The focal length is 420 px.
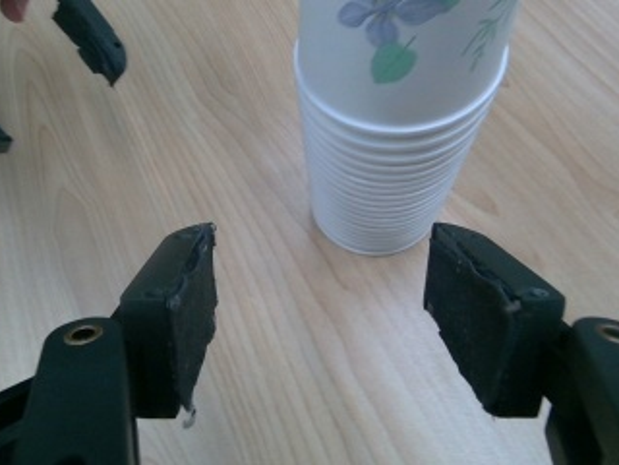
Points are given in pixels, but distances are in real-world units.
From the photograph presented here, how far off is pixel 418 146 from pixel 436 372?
0.120m

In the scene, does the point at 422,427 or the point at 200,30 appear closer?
the point at 422,427

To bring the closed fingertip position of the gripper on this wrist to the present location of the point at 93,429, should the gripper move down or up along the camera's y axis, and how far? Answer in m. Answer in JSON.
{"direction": "down", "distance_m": 0.017}

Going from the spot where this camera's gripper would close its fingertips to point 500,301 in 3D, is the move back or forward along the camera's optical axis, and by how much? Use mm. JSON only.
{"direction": "back", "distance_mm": 40}

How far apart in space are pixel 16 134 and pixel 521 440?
35.9cm

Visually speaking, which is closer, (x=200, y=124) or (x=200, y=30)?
(x=200, y=124)

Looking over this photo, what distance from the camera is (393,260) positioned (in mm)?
233

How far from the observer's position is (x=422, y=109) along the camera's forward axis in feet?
0.431

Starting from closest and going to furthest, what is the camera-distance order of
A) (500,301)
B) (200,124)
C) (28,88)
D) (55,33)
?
(500,301) < (200,124) < (28,88) < (55,33)

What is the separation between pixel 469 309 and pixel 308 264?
15.5 cm

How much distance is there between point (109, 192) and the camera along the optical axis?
0.263m

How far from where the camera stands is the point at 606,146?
0.252 m

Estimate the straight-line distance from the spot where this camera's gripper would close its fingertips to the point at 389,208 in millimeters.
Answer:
78

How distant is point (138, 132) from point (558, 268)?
267 millimetres

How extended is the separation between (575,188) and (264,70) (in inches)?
8.19

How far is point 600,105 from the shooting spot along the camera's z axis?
0.863ft

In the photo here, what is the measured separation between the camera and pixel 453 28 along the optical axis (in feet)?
0.362

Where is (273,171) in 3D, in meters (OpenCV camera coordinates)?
(-0.022, -0.038, 0.260)

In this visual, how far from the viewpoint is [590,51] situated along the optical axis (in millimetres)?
280

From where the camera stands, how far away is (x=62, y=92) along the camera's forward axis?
11.82 inches

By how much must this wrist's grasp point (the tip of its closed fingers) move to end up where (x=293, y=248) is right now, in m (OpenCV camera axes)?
(-0.012, 0.003, 0.126)

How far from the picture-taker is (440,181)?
175 mm

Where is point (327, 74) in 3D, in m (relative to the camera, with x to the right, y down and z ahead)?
(0.006, -0.049, 0.131)

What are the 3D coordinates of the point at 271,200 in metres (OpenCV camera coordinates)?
(-0.023, -0.019, 0.252)

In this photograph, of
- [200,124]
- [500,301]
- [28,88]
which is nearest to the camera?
[500,301]

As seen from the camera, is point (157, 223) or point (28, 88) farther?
point (28, 88)

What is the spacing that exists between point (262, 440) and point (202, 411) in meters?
0.033
